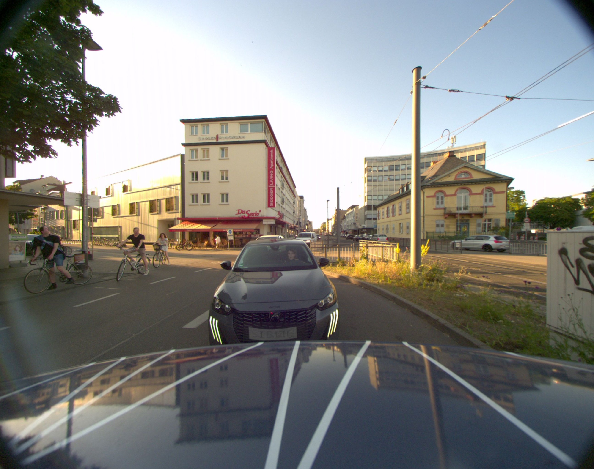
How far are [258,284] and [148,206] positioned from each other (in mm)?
34615

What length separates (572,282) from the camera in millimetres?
2067

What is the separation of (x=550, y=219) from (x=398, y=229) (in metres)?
72.5

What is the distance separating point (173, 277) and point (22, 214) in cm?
1437

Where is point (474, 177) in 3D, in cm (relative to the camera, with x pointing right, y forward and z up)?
(2488, 2953, 837)

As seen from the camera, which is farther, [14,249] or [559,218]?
[559,218]

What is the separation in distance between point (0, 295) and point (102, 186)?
41414 mm

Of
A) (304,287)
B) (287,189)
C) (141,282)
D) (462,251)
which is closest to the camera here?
(304,287)

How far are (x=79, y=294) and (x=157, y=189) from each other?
27.6 meters

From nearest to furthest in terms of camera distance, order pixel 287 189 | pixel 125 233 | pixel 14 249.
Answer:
pixel 14 249 < pixel 125 233 < pixel 287 189

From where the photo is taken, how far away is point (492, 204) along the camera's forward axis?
2885 cm

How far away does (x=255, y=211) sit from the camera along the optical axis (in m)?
25.6

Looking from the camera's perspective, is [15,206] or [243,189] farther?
[243,189]

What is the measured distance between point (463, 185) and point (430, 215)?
18.7ft

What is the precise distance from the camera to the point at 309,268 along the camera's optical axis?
12.1 ft

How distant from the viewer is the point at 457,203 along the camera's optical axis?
30.4 meters

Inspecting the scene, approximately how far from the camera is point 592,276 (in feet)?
6.17

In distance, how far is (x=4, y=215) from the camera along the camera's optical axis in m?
9.03

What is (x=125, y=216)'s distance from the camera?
33195mm

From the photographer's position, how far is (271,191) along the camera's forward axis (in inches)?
1020

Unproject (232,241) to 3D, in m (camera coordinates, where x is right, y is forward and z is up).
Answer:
(-8.09, 25.84, -0.64)

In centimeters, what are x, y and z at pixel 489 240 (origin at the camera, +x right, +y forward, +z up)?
(1587, 1732, -30)
